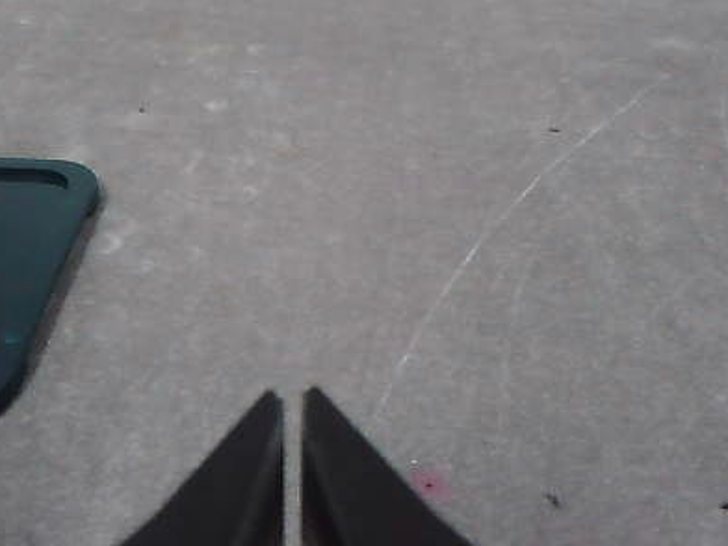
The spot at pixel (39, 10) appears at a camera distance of 21.4 in.
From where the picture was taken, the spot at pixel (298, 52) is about 20.4 in away.
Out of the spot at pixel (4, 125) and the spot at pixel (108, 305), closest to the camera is the spot at pixel (108, 305).
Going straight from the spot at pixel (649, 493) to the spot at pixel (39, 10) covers 18.8 in.
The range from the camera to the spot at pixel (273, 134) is 17.0 in.
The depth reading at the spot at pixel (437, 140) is 17.3 in.
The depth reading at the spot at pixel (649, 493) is 10.6 in.
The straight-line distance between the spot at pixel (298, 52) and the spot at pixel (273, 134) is 4.3 in.
